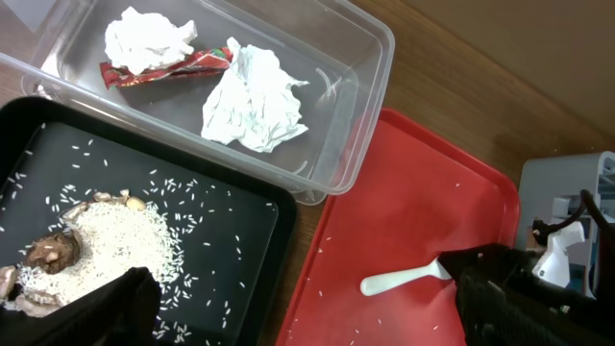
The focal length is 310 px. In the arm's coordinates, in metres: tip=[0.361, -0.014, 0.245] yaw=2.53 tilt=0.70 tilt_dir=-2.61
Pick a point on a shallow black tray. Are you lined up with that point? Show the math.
Shallow black tray: at (259, 220)
Where the gripper would land if lowered vertically: (227, 242)
Offset right in the image: about 0.035 m
Offset up in the image: about 0.023 m
Image right, in the arm's axes = (cos(yaw), sin(yaw)) = (cos(2.53), sin(2.53)) = (-0.819, 0.574)
Image up, in the arm's axes = (-sin(yaw), cos(yaw)) = (-0.574, -0.819)
Move = offset right * image right + offset up * image up = 0.035 * (-0.819, 0.574) + 0.023 * (-0.574, -0.819) = (-0.042, 0.001) m
Goal = tip + move = (0.361, -0.014) + (-0.042, 0.001) = (0.319, -0.013) m
Distance to move = sqrt((-0.042)^2 + 0.001^2) = 0.042 m
Lined up (within 0.02 m)? 0.042 >= 0.02, so no
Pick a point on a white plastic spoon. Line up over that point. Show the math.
White plastic spoon: at (377, 284)
Where the gripper would land if lowered vertically: (227, 242)
Offset right in the image: about 0.180 m
Offset up in the image: about -0.051 m
Image right, in the arm's axes = (cos(yaw), sin(yaw)) = (cos(2.53), sin(2.53)) = (-0.819, 0.574)
Image up, in the arm's axes = (-sin(yaw), cos(yaw)) = (-0.574, -0.819)
Move = offset right * image right + offset up * image up = 0.180 * (-0.819, 0.574) + (-0.051) * (-0.574, -0.819) = (-0.118, 0.145) m
Goal = tip + move = (0.361, -0.014) + (-0.118, 0.145) = (0.243, 0.131) m
Distance to move = sqrt((-0.118)^2 + 0.145^2) = 0.187 m
Lined up before moving (within 0.02 m)? 0.187 >= 0.02, so no
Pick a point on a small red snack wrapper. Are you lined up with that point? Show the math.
Small red snack wrapper: at (208, 62)
Where the gripper would land if lowered vertically: (227, 242)
Offset right in the image: about -0.032 m
Offset up in the image: about 0.184 m
Image right, in the arm's axes = (cos(yaw), sin(yaw)) = (cos(2.53), sin(2.53)) = (-0.819, 0.574)
Image up, in the arm's axes = (-sin(yaw), cos(yaw)) = (-0.574, -0.819)
Move = offset right * image right + offset up * image up = -0.032 * (-0.819, 0.574) + 0.184 * (-0.574, -0.819) = (-0.079, -0.169) m
Goal = tip + move = (0.361, -0.014) + (-0.079, -0.169) = (0.282, -0.183) m
Distance to move = sqrt((-0.079)^2 + (-0.169)^2) = 0.187 m
Lined up (within 0.02 m)? 0.187 >= 0.02, so no
